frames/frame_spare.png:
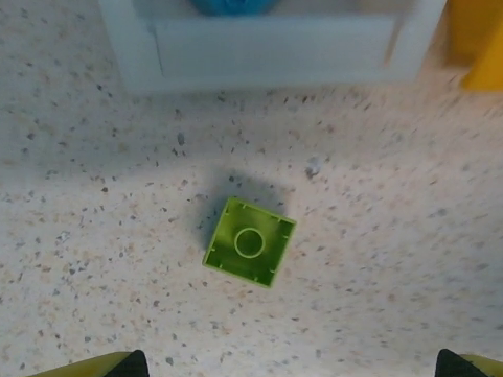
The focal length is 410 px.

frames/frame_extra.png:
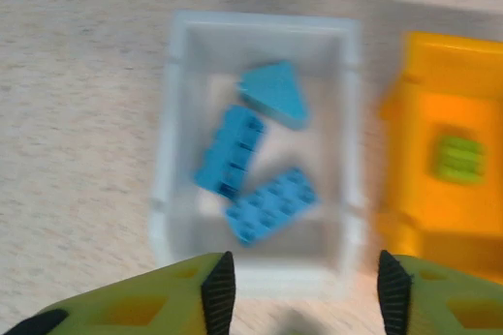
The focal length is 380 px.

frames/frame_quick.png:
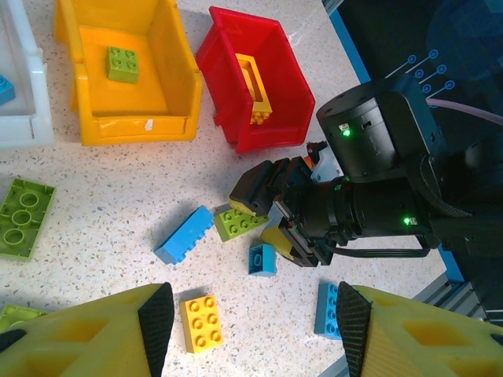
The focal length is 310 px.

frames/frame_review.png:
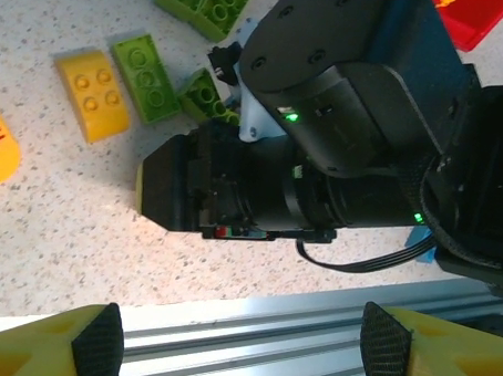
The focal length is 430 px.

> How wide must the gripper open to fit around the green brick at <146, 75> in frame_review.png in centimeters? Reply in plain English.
roughly 3.3 cm
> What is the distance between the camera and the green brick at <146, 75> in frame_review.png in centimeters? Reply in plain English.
It's about 33.0 cm away.
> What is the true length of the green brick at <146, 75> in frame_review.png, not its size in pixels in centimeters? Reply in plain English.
It comes to about 6.6 cm.
